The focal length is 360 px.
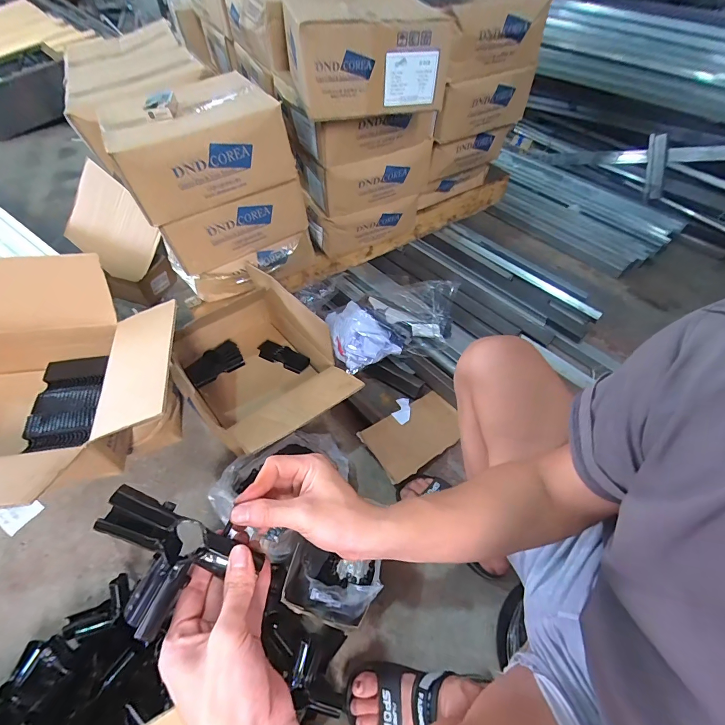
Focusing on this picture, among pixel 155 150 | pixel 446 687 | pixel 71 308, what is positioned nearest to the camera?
pixel 446 687

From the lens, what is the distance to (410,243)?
4.032ft

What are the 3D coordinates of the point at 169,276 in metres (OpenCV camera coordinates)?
(-0.600, -0.267, 1.117)

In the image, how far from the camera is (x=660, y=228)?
1497mm

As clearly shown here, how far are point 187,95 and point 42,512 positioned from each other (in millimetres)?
907

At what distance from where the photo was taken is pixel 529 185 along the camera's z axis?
5.455 feet

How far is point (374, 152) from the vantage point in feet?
2.799

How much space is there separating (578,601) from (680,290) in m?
1.409

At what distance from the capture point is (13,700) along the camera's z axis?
53.4cm

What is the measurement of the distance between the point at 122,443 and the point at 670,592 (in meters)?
0.790

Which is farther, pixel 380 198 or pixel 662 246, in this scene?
pixel 662 246

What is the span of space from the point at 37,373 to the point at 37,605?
1.441 feet

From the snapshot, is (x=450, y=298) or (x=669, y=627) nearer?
(x=669, y=627)

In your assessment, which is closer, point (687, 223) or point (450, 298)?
point (450, 298)

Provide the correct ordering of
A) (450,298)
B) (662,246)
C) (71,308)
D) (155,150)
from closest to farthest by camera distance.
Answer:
(155,150) → (71,308) → (450,298) → (662,246)

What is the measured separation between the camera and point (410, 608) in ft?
2.208

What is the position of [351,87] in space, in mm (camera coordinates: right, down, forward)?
(-20, -492, 642)

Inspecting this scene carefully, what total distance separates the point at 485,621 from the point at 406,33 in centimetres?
105.6

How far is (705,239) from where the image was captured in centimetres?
145.6

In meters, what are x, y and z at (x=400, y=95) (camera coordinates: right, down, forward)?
(0.073, -0.512, 0.689)

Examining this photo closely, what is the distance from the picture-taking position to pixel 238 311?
3.071ft

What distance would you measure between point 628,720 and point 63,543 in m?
0.915

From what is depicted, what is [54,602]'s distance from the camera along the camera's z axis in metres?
0.656
